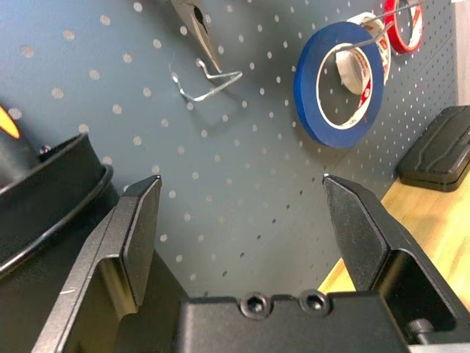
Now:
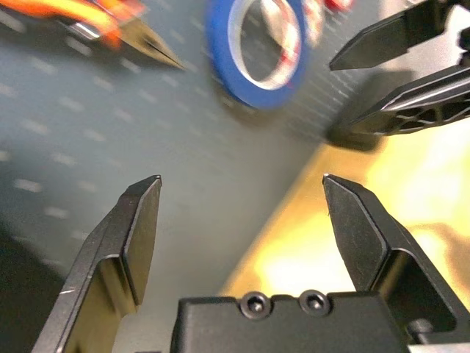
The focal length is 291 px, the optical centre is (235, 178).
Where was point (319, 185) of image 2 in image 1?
hidden
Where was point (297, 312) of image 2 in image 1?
on the gripper
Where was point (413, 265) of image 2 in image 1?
on the gripper
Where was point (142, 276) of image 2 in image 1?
on the gripper
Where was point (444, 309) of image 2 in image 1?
on the gripper
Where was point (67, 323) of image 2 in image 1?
on the gripper
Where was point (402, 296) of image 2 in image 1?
on the gripper
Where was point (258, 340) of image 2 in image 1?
on the gripper
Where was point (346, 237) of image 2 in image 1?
on the gripper
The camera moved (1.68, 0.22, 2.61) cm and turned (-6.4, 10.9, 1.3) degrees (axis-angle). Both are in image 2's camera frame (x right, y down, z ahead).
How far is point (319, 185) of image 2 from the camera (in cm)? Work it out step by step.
In image 1: hidden, so can't triangulate
Depth ≈ 43.5 cm
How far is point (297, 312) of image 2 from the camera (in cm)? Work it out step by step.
In image 1: it moves with the camera, so can't triangulate
Depth ≈ 6.0 cm
